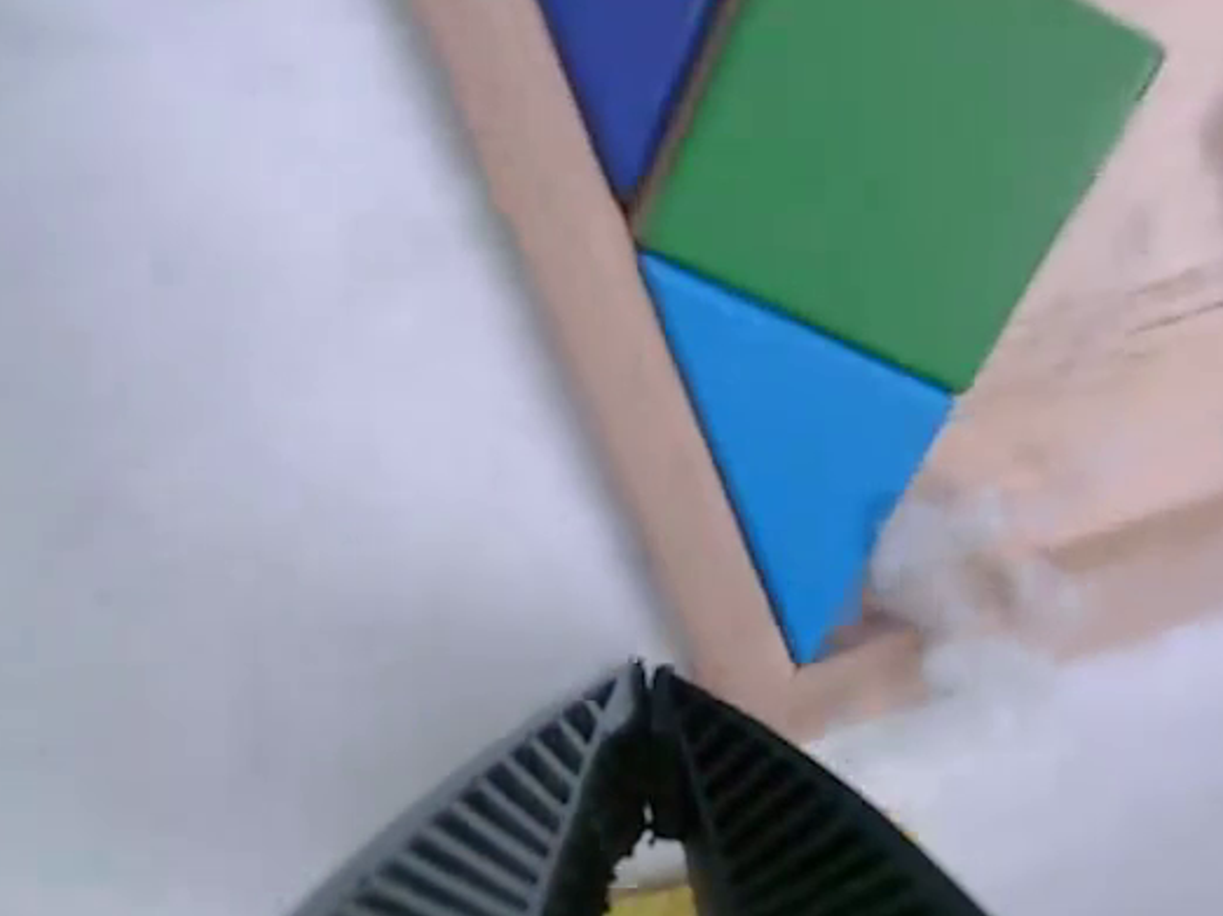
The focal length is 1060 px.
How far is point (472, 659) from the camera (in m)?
0.133
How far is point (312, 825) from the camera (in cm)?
14.2
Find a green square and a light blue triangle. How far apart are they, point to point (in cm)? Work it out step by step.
Green square: pixel (912, 113), depth: about 10.5 cm
Light blue triangle: pixel (818, 432), depth: about 11.9 cm
Difference in the image plane: about 3.1 cm
Depth difference = 11.9 - 10.5 = 1.4 cm
Straight-line distance = sqrt(difference in the image plane^2 + depth difference^2) = sqrt(3.1^2 + 1.4^2) = 3.4 cm
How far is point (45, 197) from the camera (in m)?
0.114
